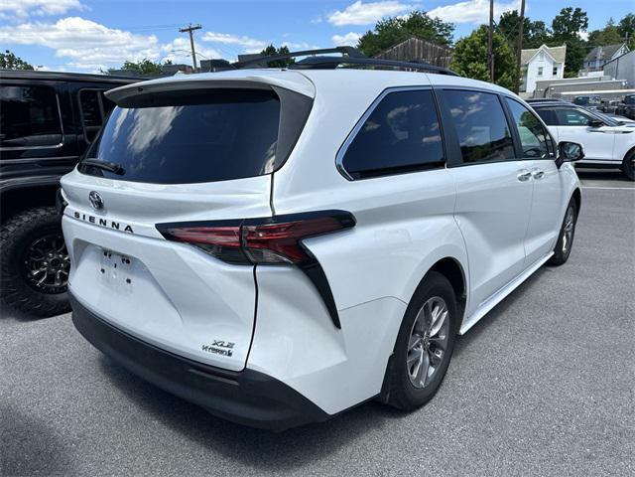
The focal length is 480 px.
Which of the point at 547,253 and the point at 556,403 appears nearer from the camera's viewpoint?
the point at 556,403

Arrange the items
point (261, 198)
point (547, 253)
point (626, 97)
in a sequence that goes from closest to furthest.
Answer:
1. point (261, 198)
2. point (547, 253)
3. point (626, 97)

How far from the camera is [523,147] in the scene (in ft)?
13.1

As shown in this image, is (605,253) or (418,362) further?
(605,253)

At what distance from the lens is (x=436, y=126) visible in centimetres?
287

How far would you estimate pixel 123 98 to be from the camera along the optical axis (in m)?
2.68

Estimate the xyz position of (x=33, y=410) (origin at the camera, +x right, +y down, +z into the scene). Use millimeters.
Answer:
(-1677, 1015, 2846)

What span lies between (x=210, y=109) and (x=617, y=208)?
867 cm

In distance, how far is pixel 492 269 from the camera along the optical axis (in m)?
3.43

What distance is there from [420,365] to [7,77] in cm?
400

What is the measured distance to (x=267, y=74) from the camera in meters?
2.27

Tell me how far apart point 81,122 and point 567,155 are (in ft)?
15.2

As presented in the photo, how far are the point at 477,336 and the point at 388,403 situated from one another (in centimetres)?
141

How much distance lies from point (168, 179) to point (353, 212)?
0.83 metres

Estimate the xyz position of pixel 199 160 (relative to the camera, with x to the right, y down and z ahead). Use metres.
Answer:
(-0.51, -0.34, 2.11)

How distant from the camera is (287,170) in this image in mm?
1952

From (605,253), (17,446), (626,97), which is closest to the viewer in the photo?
(17,446)

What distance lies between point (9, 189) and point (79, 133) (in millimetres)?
861

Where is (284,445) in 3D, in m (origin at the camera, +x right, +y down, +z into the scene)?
(-0.17, 1.07, 2.48)

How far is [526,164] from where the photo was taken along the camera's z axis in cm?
385

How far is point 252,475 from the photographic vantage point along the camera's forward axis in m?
2.28

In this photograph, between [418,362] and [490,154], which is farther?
[490,154]

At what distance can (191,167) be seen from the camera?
2.11 m
